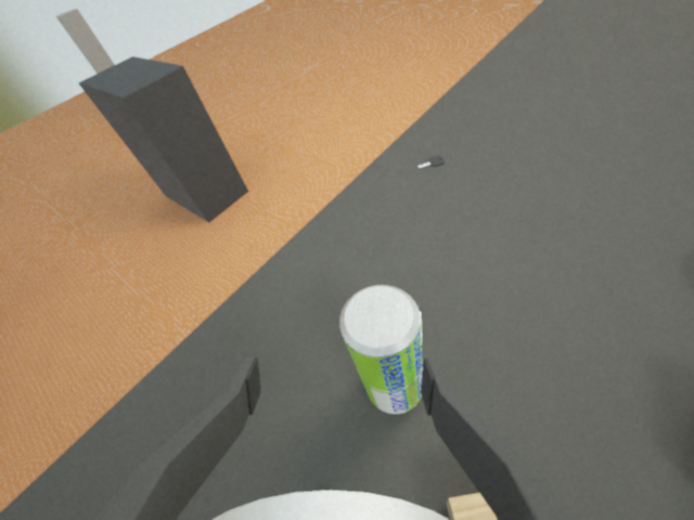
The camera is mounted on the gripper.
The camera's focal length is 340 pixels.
Determine whether the can near (385,346) or the key near (434,161) is closer to the camera. Answer: Closer: the can
When you look at this picture and think about how far things are from the camera, which would you say is nearer, the point at (135,456) or the point at (438,229)? Answer: Going with the point at (135,456).
I need to know: is the point at (511,153) over 120 centimetres from the camera? Answer: no
Which one is closer up, the point at (132,391) or the point at (478,89)? Answer: Should be the point at (132,391).
Say the depth of the point at (287,300). Answer: It's roughly 40.8 centimetres from the lens.
